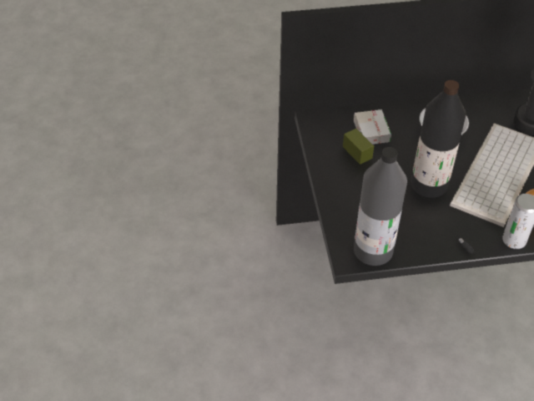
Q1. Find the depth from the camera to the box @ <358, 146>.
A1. 2.06 m

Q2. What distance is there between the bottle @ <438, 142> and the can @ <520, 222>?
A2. 0.24 m

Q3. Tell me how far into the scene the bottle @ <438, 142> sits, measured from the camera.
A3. 1.88 m

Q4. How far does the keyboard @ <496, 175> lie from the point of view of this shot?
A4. 2.04 m

